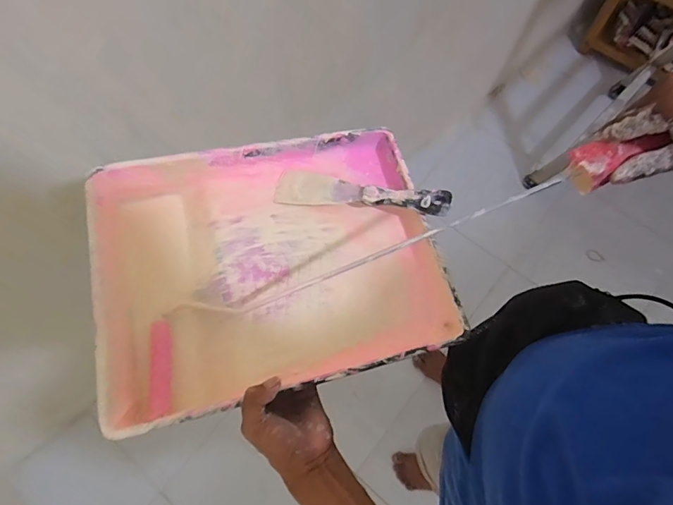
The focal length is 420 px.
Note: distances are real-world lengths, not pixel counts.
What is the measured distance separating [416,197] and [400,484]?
3.388ft

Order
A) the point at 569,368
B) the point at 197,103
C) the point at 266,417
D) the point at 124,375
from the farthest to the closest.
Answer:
the point at 197,103 → the point at 124,375 → the point at 266,417 → the point at 569,368

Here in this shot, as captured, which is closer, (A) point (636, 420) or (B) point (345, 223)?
(A) point (636, 420)

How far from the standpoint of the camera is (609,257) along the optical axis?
1.407 meters

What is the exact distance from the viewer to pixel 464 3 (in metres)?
1.380

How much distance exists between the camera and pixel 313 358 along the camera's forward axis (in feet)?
1.470

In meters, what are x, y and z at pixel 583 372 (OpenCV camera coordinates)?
(0.190, 0.092, 0.323)

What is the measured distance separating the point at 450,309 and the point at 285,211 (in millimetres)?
222

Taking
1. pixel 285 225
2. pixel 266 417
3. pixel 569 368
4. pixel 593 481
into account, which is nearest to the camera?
pixel 593 481

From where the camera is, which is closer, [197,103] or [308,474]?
[308,474]

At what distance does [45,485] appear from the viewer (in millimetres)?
1307

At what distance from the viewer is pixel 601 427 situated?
28.0 cm

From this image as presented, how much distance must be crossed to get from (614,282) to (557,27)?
3.077ft

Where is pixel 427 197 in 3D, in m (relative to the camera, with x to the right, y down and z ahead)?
(0.100, -0.061, 0.461)

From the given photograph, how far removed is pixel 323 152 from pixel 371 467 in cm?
102.0

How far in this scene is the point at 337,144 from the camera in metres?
0.524

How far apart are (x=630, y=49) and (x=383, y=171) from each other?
1653 millimetres

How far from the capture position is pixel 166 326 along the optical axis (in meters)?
0.461

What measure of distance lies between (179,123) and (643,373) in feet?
2.148

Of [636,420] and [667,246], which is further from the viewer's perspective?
[667,246]

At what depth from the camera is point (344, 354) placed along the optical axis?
17.89 inches

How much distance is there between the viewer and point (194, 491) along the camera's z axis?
48.61 inches

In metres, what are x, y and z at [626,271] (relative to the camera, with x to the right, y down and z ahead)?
(0.977, 0.065, 1.414)
